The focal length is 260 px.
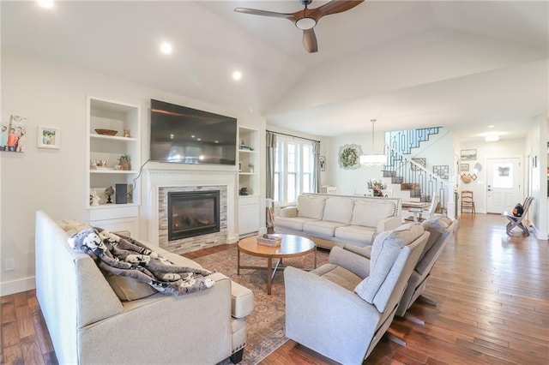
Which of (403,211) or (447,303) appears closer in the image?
(447,303)

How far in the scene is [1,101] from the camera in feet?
9.26

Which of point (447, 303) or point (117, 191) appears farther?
point (117, 191)

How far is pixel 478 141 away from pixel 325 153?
18.9 ft

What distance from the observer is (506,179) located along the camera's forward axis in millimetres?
9117

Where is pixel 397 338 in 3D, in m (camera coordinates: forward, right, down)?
(2.08, 0.97, 1.24)

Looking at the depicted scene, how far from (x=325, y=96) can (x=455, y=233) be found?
14.2 ft

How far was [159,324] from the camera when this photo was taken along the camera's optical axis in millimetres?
1431

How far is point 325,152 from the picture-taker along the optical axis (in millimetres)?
8820

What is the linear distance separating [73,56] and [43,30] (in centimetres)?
38

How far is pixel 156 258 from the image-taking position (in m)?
1.62

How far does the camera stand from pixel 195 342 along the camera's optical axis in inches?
61.9

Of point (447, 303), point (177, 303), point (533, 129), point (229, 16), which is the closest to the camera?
point (177, 303)

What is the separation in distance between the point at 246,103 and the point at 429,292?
4.25 m

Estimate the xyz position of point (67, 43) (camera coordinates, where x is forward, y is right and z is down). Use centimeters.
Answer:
(304, -239, -161)

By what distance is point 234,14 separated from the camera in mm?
3270

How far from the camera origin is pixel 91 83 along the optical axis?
3451 mm

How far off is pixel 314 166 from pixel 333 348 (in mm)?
6712

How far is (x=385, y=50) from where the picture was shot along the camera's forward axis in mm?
4004

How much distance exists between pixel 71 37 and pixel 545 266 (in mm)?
6941

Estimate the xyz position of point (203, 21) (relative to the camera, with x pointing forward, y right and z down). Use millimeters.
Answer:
(3336, -896, -2036)

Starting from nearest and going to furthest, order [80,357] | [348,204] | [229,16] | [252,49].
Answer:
1. [80,357]
2. [229,16]
3. [252,49]
4. [348,204]

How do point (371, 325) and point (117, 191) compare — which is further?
point (117, 191)
